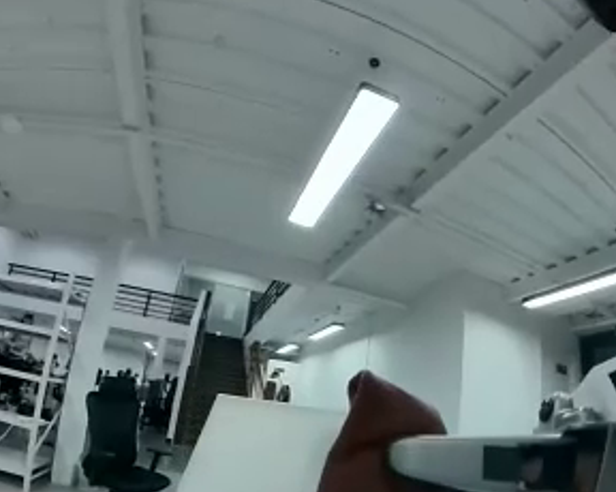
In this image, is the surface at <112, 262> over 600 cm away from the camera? No.
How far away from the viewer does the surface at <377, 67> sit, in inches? 70.3 in.
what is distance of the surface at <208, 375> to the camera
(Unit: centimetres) 509.8 cm.
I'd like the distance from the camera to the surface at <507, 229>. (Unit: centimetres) 274.6 cm.
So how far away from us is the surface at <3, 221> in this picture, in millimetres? 2947 mm.
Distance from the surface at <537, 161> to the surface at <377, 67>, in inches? 49.2 in.
